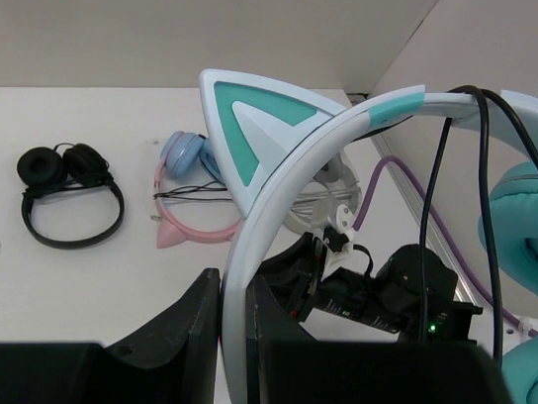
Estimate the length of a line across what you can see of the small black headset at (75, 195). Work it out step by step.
Actual size ≈ 14.4 cm
Edges: (23, 200), (121, 191)
Size in pixels = √((121 − 23)² + (200 − 191)²) = 98 px
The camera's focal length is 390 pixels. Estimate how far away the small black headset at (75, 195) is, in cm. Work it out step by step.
Distance = focal length × actual size / size in pixels = 390 × 14.4 / 98 = 57.3 cm
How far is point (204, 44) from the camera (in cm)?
74.7
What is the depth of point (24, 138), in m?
0.66
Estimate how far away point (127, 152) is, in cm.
70.7
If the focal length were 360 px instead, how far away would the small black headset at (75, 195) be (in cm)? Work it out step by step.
Distance = focal length × actual size / size in pixels = 360 × 14.4 / 98 = 52.9 cm
